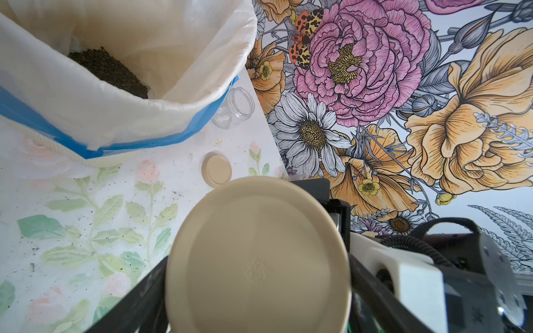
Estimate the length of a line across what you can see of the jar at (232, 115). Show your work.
Actual size ~ 12.8 cm
Edge pixels: (224, 129), (247, 91)
Size in the image = sqrt((247 - 224)**2 + (129 - 91)**2) = 44 px
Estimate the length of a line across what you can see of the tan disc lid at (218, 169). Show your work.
Actual size ~ 8.3 cm
Edge pixels: (202, 175), (230, 165)
Size in the image = sqrt((230 - 202)**2 + (175 - 165)**2) = 30 px
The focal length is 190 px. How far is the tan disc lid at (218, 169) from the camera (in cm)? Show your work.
Distance from the camera = focal length * actual size / size in the image = 190 * 8.3 / 30 = 52.6 cm
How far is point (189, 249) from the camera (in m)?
0.080
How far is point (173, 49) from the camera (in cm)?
31.3
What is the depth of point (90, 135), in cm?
14.4
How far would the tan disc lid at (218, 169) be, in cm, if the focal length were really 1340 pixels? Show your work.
Distance from the camera = focal length * actual size / size in the image = 1340 * 8.3 / 30 = 370.7 cm
